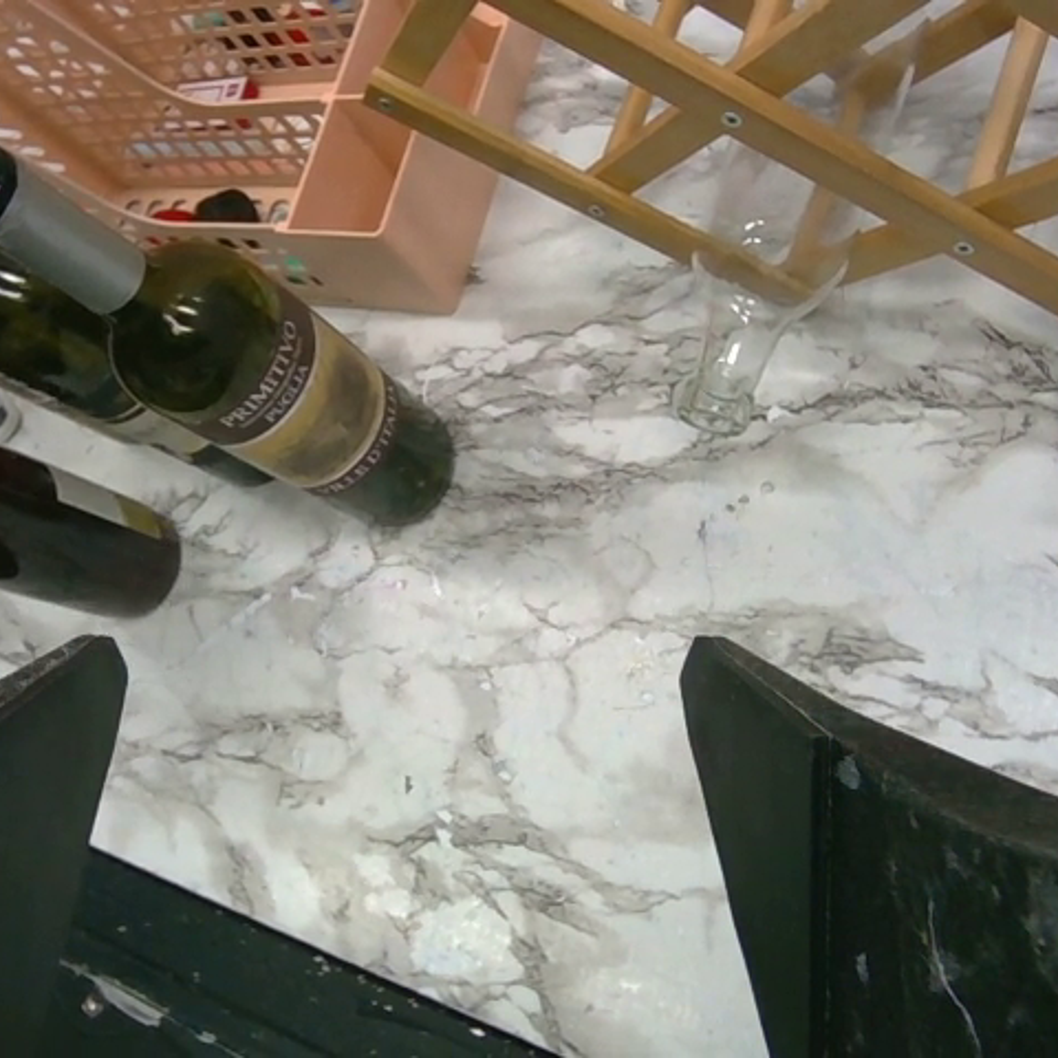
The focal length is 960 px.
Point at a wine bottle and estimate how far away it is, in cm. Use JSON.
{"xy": [236, 362], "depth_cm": 37.2}
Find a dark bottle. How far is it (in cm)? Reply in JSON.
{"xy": [27, 331], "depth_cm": 42.1}
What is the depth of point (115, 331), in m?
0.363
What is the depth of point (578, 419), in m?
0.502
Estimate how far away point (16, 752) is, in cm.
11.0
